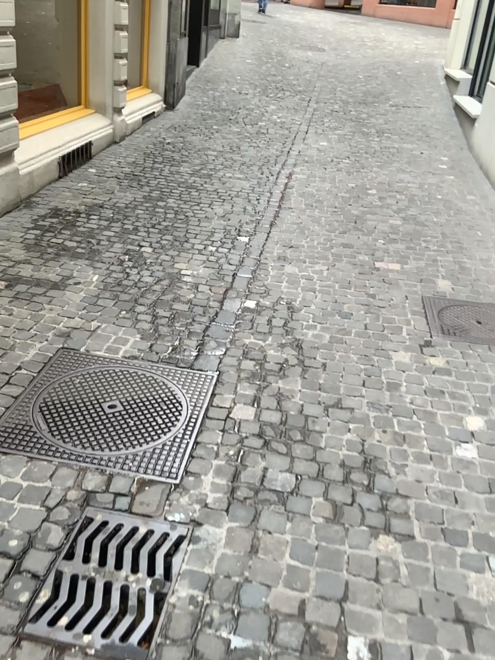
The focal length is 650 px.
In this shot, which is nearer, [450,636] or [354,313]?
[450,636]

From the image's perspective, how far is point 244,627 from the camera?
1.93 meters

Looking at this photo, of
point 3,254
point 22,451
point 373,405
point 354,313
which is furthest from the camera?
point 3,254

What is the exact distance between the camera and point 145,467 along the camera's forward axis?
252 centimetres

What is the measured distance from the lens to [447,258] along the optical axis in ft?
15.6

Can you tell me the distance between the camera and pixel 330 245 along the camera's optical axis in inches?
189

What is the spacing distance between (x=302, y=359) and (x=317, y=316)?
0.51 m

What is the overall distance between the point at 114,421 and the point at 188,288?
4.57 ft

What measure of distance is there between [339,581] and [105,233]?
3184 millimetres

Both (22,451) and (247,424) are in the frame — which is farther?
(247,424)

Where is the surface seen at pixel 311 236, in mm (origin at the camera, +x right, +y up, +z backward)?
(486, 708, -4939)

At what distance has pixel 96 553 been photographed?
2146mm

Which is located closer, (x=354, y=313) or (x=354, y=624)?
(x=354, y=624)

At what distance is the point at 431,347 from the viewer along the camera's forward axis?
3.56 metres

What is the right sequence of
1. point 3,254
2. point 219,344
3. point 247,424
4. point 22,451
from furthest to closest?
point 3,254
point 219,344
point 247,424
point 22,451

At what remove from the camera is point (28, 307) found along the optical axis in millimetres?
3556

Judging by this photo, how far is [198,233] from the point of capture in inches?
188

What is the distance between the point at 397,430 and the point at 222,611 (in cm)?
122

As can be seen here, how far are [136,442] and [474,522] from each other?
1.31 meters

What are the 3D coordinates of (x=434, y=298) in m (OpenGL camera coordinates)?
(1.17, 0.20, -4.13)

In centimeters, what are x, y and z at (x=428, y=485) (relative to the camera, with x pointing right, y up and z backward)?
(69, -60, -256)

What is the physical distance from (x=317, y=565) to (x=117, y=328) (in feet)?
5.83

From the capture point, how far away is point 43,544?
2144 mm
